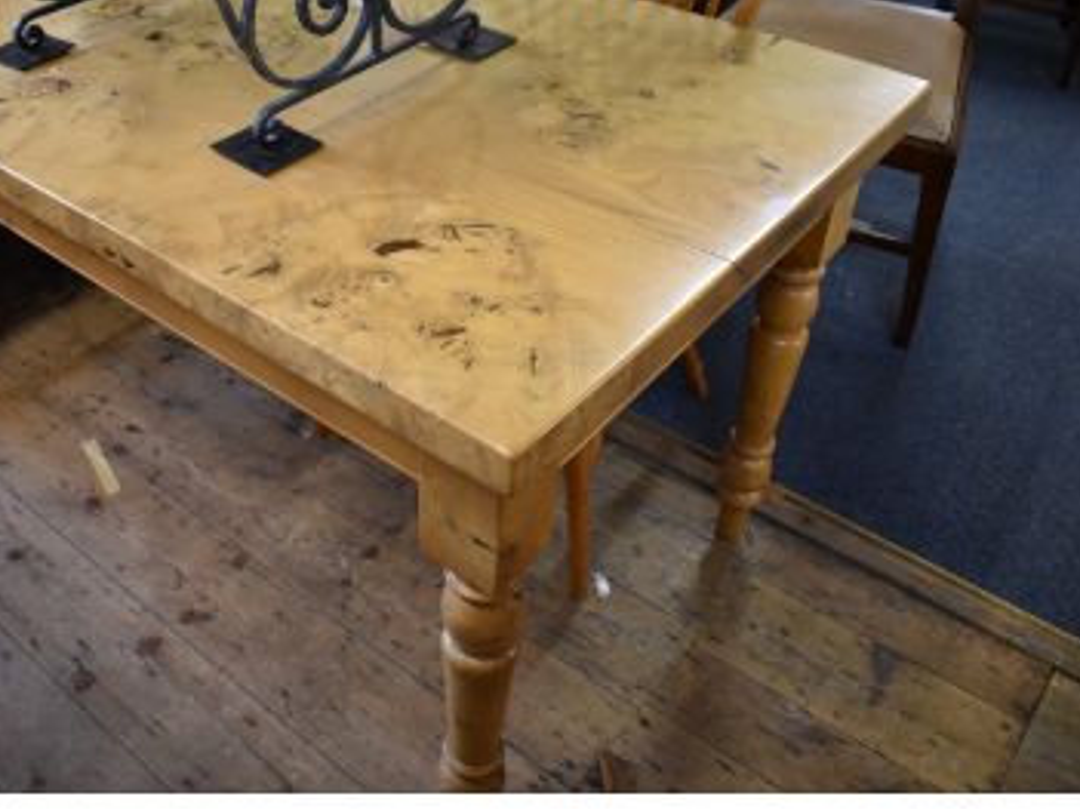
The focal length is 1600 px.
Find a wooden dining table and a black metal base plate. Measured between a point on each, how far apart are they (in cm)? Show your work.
Wooden dining table: pixel (383, 226), depth ≈ 158.4 cm
Black metal base plate: pixel (266, 149), depth ≈ 169.3 cm
Offset in the image plane ≈ 15.2 cm
Depth offset = 169.3 − 158.4 = 10.9 cm
Distance = √(offset in the image plane² + depth offset²) = √(15.2² + 10.9²) = 18.7 cm
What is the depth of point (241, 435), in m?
2.474
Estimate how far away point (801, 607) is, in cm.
215.3
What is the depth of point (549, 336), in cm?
144.8
